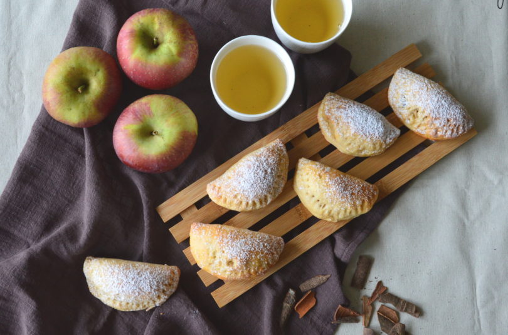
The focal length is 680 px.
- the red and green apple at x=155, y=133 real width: 7.8 cm
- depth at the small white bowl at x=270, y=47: 62.8 cm
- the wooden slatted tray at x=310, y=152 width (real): 11.1 cm
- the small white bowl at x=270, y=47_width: 7.9 cm
